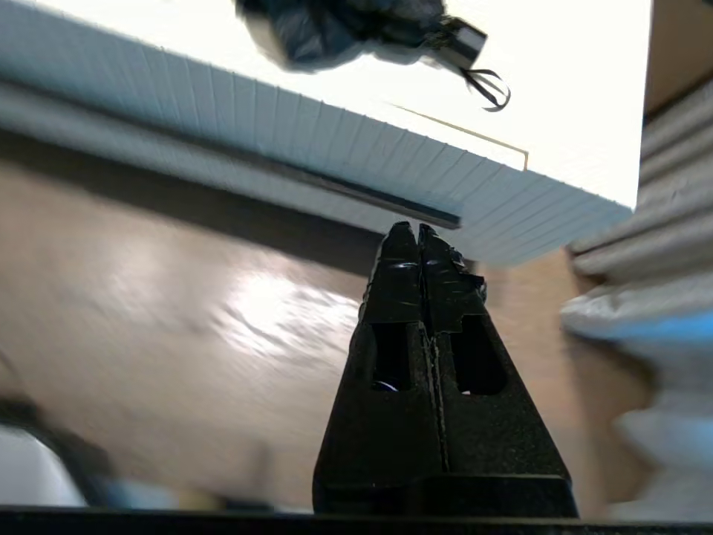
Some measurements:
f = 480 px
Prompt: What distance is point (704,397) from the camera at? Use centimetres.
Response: Approximately 80.6 centimetres.

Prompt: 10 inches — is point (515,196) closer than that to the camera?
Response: No.

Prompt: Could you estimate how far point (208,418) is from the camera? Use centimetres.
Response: Approximately 75.0 centimetres.

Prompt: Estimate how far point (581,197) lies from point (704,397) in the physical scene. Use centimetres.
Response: Approximately 56.9 centimetres.

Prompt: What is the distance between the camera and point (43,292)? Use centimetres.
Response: Approximately 74.4 centimetres.

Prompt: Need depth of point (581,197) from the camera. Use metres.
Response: Approximately 0.496 metres.

